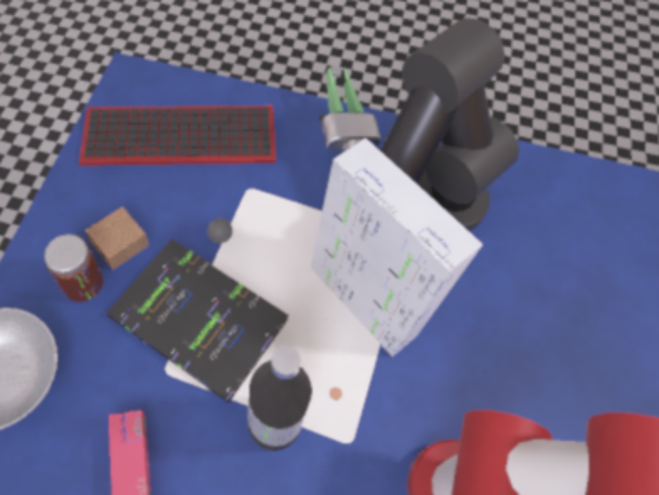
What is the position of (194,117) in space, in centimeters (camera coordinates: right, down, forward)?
(-25.6, -24.8, 110.8)

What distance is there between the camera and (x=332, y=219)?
2.759ft

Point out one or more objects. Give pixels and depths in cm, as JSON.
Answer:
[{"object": "jar", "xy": [74, 268], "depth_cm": 83.6}, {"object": "keyboard", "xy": [179, 135], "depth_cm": 108.7}, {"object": "bottle", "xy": [278, 399], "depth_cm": 67.8}, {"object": "box", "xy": [116, 238], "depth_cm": 94.5}]

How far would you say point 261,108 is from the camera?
1.14m

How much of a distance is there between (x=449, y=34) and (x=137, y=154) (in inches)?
22.31

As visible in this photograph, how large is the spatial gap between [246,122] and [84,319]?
46.3cm

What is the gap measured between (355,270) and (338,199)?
0.426ft

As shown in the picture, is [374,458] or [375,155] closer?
[375,155]

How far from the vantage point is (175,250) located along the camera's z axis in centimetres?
97.5

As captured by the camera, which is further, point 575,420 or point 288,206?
point 288,206

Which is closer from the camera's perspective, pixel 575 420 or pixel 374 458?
pixel 374 458

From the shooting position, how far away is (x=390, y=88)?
7.091ft

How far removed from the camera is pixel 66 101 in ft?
6.46

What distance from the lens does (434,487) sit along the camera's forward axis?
2.732 ft

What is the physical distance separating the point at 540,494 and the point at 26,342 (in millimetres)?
717

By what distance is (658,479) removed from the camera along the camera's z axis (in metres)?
0.57

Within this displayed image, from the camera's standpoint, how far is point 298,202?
3.498 feet

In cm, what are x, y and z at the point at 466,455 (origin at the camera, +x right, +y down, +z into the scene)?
(14.9, 22.8, 70.0)
